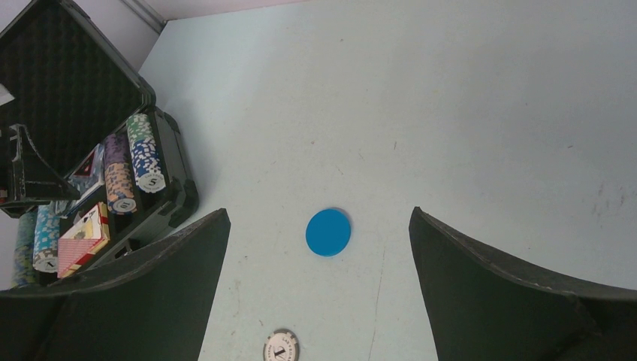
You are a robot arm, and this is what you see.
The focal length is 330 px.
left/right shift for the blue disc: right by 1.0 cm
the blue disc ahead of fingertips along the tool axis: 9.2 cm
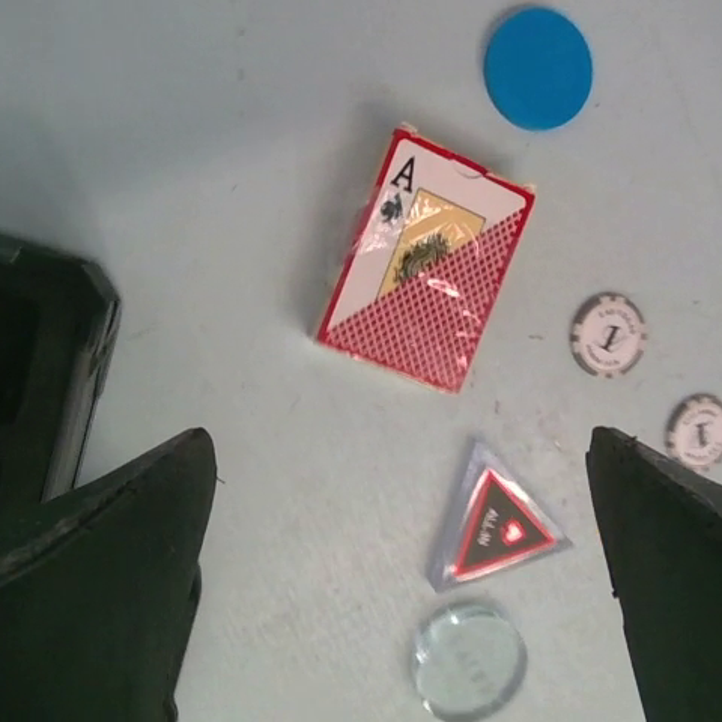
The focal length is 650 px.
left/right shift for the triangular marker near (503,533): right by 4.8 cm
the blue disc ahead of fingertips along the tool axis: 19.7 cm
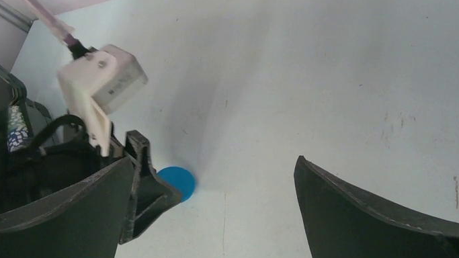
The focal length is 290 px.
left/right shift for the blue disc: left by 4.6 cm
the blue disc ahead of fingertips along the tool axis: 9.9 cm
